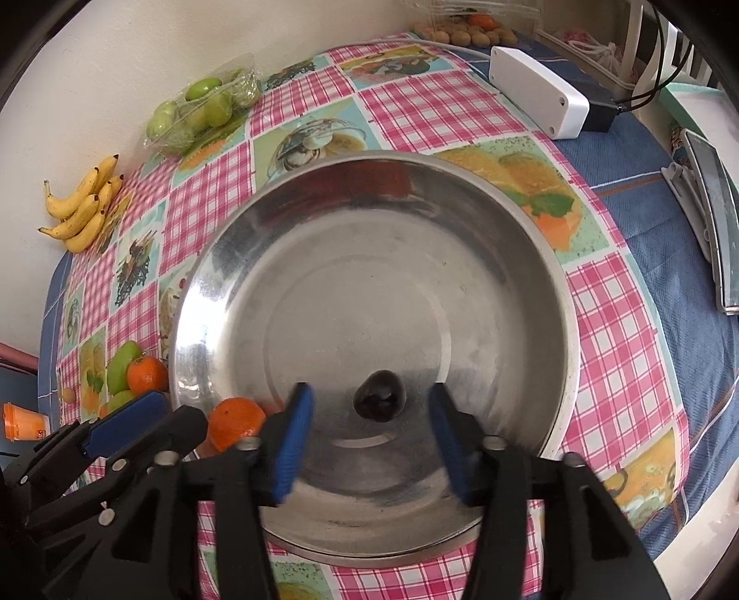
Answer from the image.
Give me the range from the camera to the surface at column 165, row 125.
~9.7 in
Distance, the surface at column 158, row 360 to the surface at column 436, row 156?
~10.7 in
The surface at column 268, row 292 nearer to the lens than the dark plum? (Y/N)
N
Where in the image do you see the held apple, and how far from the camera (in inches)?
I don't see the held apple anywhere in the frame.
